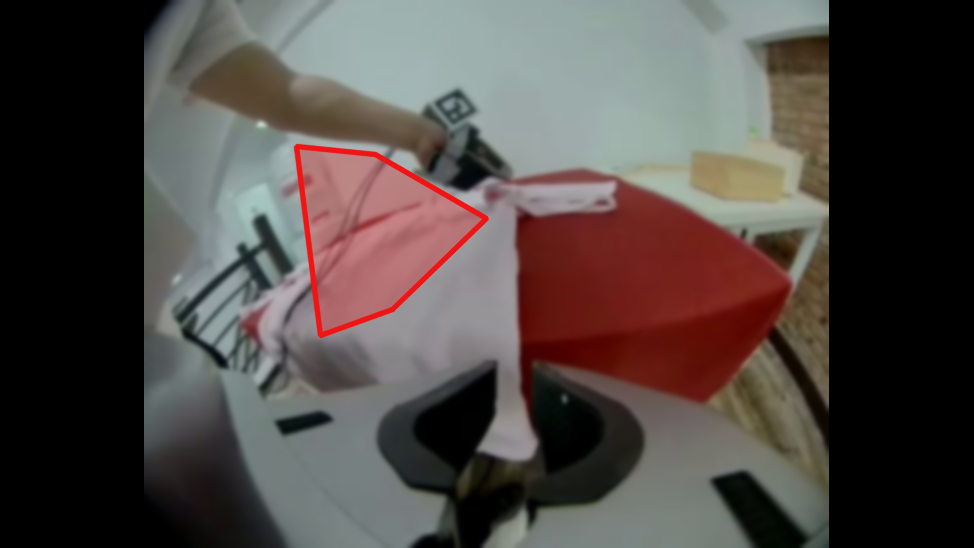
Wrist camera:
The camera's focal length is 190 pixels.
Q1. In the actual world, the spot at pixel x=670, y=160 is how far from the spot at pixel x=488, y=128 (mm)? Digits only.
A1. 827

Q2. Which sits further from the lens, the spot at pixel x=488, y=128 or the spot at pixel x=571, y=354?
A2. spot at pixel x=488, y=128

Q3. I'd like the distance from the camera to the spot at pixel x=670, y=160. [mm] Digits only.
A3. 544

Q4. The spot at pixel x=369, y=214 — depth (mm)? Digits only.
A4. 974

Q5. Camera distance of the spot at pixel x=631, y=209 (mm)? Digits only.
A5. 247

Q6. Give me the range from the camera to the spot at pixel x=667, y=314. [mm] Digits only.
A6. 101

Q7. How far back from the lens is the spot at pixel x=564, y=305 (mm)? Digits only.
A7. 142

